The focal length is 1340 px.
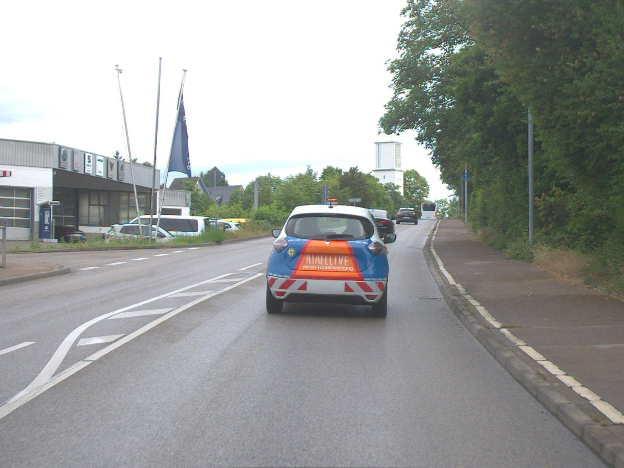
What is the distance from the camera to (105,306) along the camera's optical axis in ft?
62.9

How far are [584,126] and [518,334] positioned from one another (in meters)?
8.95

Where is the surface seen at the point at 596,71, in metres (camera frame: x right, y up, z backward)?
(4.51, 2.56, -21.15)

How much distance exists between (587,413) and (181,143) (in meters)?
43.0

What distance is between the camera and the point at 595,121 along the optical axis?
2190 cm

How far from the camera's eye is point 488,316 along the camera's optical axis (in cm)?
1792

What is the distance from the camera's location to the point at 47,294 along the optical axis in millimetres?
21663

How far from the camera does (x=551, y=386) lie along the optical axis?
436 inches

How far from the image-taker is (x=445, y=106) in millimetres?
55814

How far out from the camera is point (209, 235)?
161 ft

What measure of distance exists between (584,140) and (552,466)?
15543 millimetres

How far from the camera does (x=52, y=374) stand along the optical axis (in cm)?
1182

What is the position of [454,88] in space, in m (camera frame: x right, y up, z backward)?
(5.17, 5.22, -48.26)

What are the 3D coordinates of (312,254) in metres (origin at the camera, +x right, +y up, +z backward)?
(0.02, -0.27, -17.77)

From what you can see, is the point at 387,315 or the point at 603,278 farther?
the point at 603,278

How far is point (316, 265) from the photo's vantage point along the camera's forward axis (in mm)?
17790

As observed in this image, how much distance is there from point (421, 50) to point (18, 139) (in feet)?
107

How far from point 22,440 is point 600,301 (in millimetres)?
12658

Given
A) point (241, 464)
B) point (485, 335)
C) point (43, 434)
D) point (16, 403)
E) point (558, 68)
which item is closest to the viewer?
point (241, 464)

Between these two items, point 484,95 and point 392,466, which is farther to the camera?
point 484,95

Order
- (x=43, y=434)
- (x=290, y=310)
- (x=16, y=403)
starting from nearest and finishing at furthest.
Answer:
(x=43, y=434), (x=16, y=403), (x=290, y=310)

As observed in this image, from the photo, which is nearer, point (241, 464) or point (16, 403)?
point (241, 464)

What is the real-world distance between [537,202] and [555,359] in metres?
25.3
